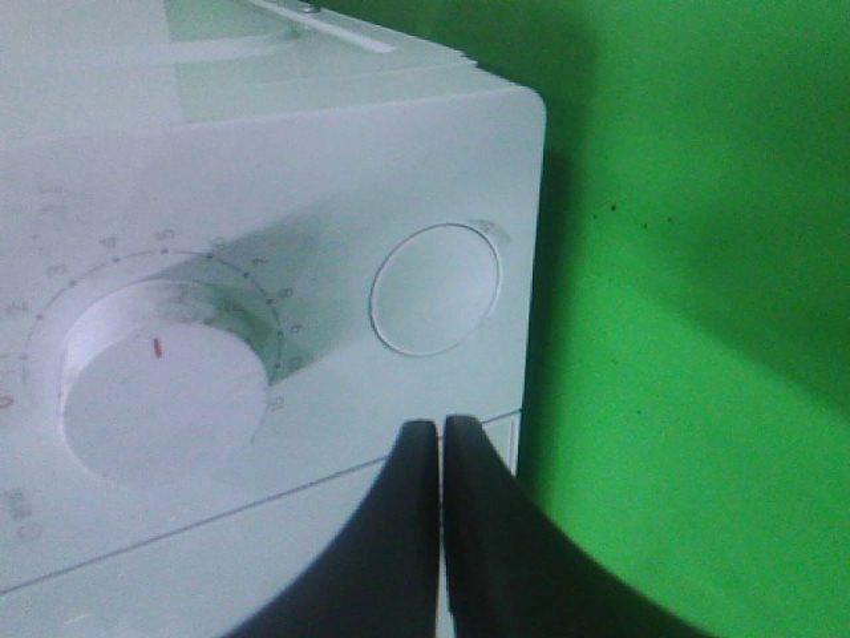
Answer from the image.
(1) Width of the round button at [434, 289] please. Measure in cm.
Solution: 3.3cm.
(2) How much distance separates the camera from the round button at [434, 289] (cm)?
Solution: 15.2cm.
